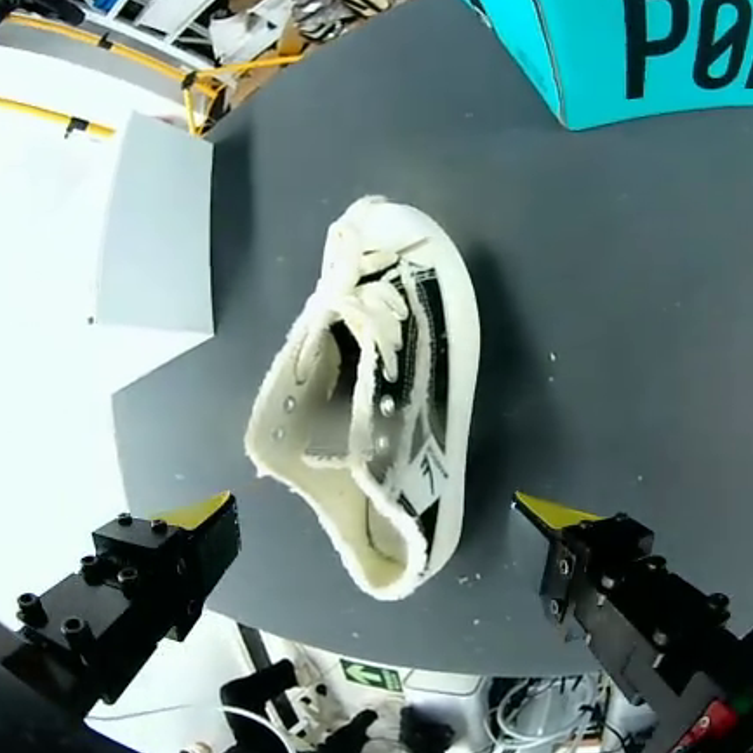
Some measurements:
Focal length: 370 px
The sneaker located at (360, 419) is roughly 12.3 cm across.
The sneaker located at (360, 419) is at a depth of 15.9 cm.
